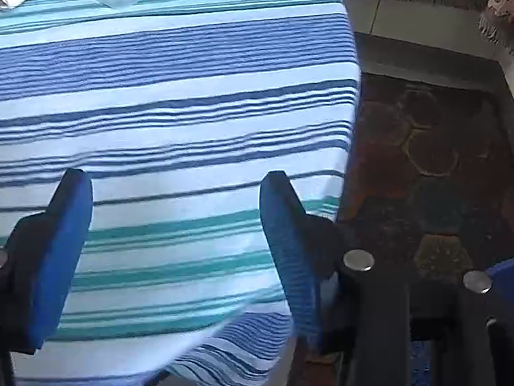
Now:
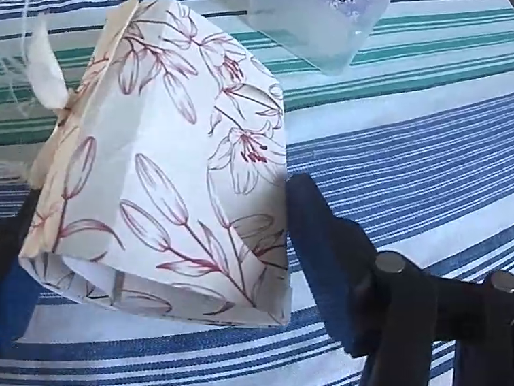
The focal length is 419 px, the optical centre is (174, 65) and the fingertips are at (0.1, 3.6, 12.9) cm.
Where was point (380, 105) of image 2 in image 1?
[146, 21]
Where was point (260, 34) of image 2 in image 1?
out of view
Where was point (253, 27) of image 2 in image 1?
out of view
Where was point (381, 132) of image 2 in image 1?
[141, 34]
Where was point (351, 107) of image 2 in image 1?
[121, 22]
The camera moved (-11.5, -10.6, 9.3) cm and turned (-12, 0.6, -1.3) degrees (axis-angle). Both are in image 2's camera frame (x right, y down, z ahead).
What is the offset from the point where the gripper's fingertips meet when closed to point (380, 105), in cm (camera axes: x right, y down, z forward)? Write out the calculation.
Match in image 1: (146, 21)
Lens distortion: too large to triangulate
Estimated depth ≈ 17.6 cm
Right of the camera ≈ 9.5 cm
Down from the camera ≈ 1.8 cm
Offset = (right, down, depth) - fingertips = (9.5, 1.8, 17.6) - (0.1, 3.6, 12.9) = (9.4, -1.8, 4.7) cm
Is that point where the fingertips would close? no
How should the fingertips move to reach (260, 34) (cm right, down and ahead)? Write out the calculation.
Match in image 1: out of view, so can't triangulate
Estimated depth ≈ 20.1 cm
Right of the camera = (x - centre x) * depth / focal length = (260 - 174) * 20.1 / 419 = 4.1 cm
Down from the camera = (y - centre y) * depth / focal length = (34 - 65) * 20.1 / 419 = -1.5 cm
Offset = (right, down, depth) - fingertips = (4.1, -1.5, 20.1) - (0.1, 3.6, 12.9) = (4.0, -5.1, 7.2) cm
Is that point where the fingertips would close? no
